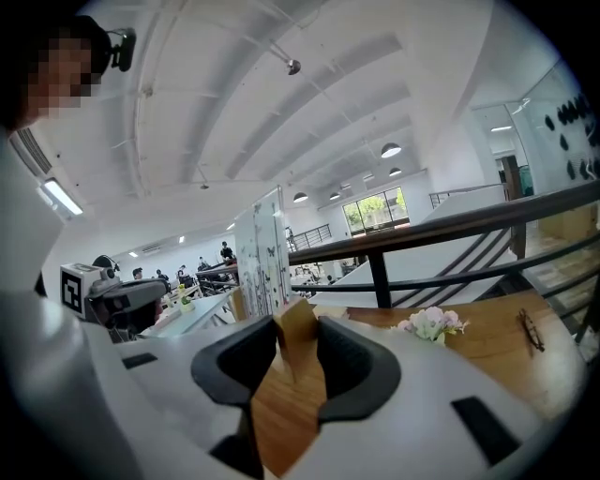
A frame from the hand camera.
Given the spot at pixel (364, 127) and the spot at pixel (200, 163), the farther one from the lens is the spot at pixel (364, 127).
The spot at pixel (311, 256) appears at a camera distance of 0.70 meters.
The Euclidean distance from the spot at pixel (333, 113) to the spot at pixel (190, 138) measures 3.35 meters.
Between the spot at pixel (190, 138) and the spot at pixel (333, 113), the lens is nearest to the spot at pixel (190, 138).
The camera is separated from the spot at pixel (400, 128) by 3.19 meters.
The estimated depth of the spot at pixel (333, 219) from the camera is 5.97 meters.
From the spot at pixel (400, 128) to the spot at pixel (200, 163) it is 5.91 meters.
